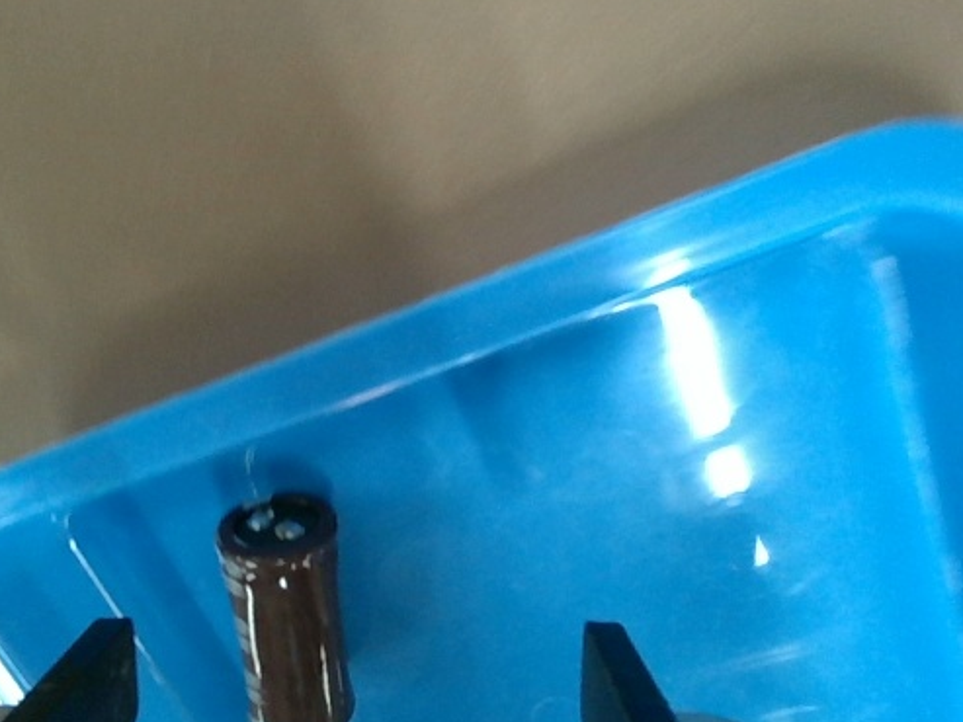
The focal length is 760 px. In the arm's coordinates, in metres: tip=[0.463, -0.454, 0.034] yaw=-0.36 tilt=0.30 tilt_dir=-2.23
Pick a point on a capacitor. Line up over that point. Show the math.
Capacitor: pixel (288, 625)
Where the gripper would land: (381, 555)
Gap right in the image ≈ -0.020 m
Gap up in the image ≈ -0.004 m
Image right, in the arm's axes = (cos(yaw), sin(yaw)) = (cos(-0.36), sin(-0.36)) = (0.936, -0.352)
Image up, in the arm's axes = (-sin(yaw), cos(yaw)) = (0.352, 0.936)
Move = gap right * image right + gap up * image up = -0.020 * (0.936, -0.352) + (-0.004) * (0.352, 0.936) = (-0.020, 0.003) m
Target = tip + move = (0.463, -0.454) + (-0.020, 0.003) = (0.443, -0.451) m
Length of the move = sqrt((-0.020)^2 + 0.003^2) = 0.02022 m
Lined up to begin with (within 0.02 m)? 0.02022 >= 0.02, so no
